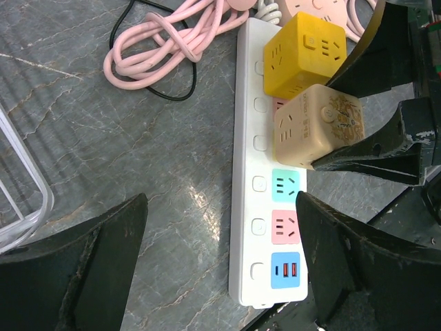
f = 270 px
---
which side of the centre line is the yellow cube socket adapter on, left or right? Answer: right
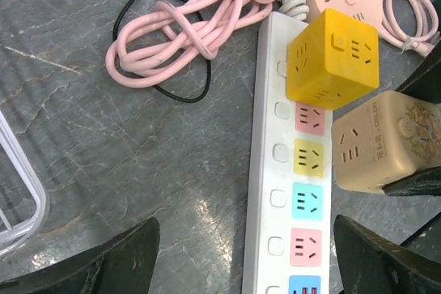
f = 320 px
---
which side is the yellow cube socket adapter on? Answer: right
